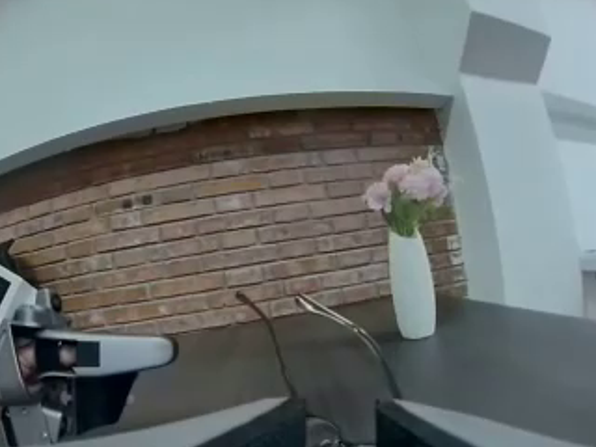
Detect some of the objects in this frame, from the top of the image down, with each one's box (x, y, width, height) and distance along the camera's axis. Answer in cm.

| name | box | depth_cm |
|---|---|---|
| pink flower | [399, 162, 48, 41] | 39.9 |
| pink flower | [365, 181, 26, 31] | 46.6 |
| white vase | [389, 231, 47, 108] | 47.2 |

